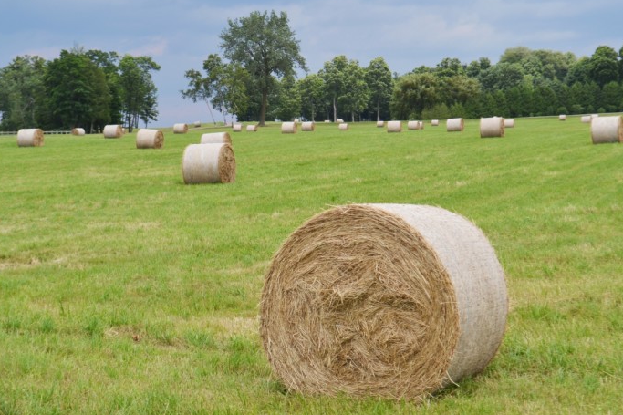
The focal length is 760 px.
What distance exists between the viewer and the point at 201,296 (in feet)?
33.6

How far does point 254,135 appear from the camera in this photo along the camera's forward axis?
6810cm

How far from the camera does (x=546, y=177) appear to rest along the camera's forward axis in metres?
23.1

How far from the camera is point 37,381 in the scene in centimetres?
666

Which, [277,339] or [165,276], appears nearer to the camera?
[277,339]

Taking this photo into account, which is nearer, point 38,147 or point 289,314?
point 289,314

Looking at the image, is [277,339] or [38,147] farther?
[38,147]

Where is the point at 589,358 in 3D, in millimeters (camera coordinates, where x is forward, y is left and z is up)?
(6931, -2563, -1395)

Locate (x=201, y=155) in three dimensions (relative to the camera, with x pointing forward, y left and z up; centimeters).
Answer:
(2463, 358, 169)

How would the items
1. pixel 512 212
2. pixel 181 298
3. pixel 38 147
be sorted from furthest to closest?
pixel 38 147
pixel 512 212
pixel 181 298

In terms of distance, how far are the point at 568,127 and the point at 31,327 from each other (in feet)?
195

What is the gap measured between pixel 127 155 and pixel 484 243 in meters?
34.0

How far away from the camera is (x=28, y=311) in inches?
374

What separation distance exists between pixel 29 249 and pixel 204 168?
1068cm

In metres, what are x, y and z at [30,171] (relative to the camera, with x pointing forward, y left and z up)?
(31.22, 11.51, 1.46)

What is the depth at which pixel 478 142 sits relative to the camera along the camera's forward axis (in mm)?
40790

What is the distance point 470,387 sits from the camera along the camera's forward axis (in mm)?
6476

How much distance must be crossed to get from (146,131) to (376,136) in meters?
16.7

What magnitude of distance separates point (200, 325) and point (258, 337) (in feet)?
3.17

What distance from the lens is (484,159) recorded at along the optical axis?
1187 inches

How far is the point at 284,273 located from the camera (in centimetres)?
742

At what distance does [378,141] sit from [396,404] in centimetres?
3914

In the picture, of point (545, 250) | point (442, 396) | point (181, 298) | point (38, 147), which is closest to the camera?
point (442, 396)
